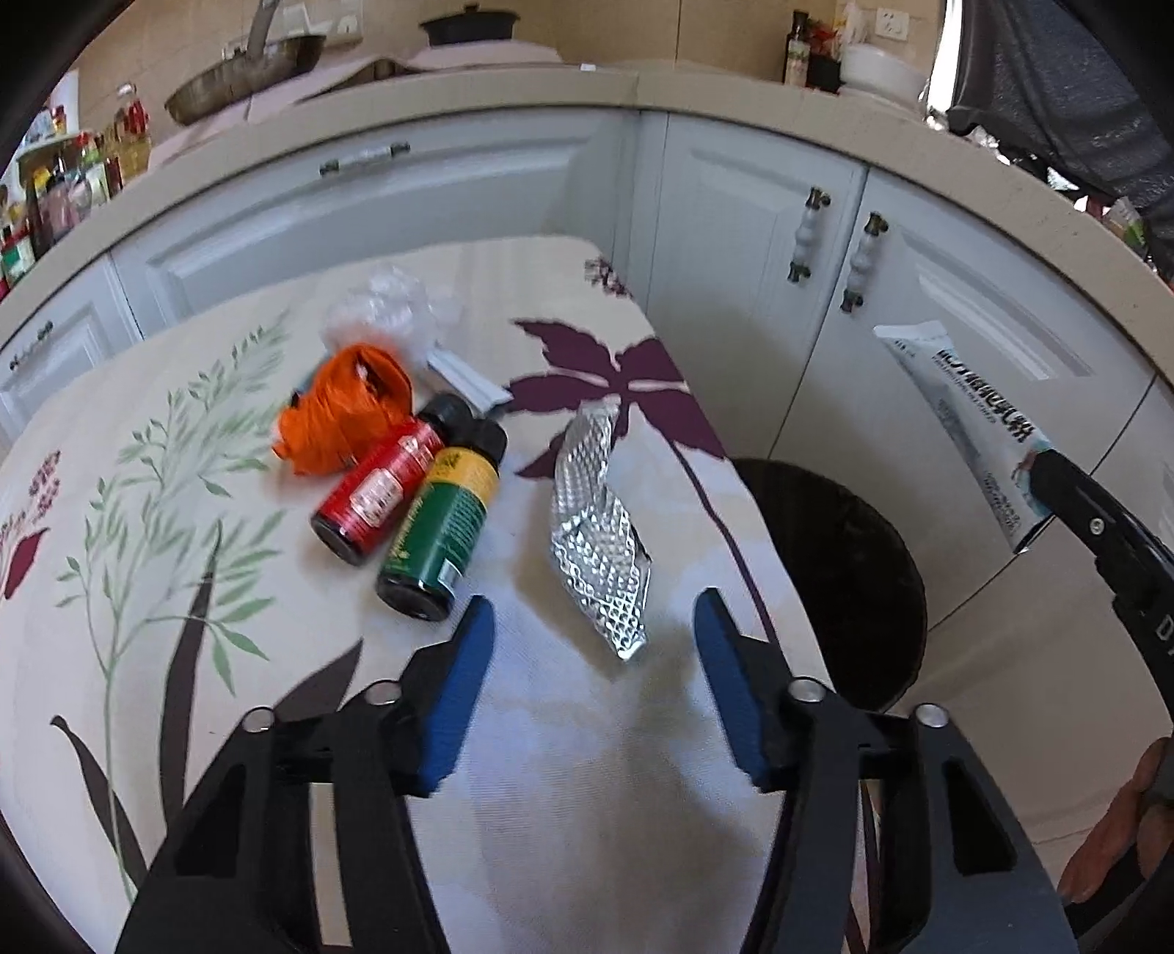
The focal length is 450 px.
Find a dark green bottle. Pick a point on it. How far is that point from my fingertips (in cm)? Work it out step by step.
Where the fingertips would meet: at (592, 610), depth: about 13.1 cm
Dark green bottle: at (430, 555), depth: about 11.4 cm
Ahead = object depth - fingertip depth = 11.4 - 13.1 = -1.7 cm
Right of the fingertips: about -4.3 cm
Down from the fingertips: about -1.8 cm
Straight-line distance = sqrt(ahead^2 + right^2 + down^2) = sqrt((-1.7)^2 + (-4.3)^2 + (-1.8)^2) = 5.0 cm
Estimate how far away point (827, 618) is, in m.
0.426
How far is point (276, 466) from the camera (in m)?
0.159
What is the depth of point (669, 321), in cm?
70.3
